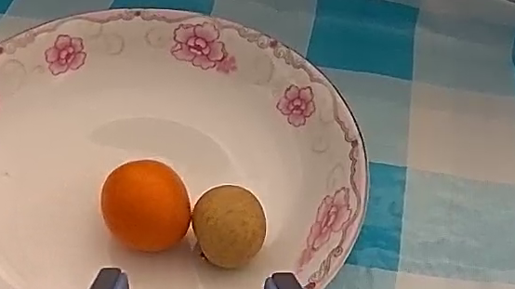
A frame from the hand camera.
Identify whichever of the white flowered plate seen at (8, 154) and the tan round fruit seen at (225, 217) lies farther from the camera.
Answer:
white flowered plate
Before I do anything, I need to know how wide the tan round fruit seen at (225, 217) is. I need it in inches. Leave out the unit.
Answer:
1.0
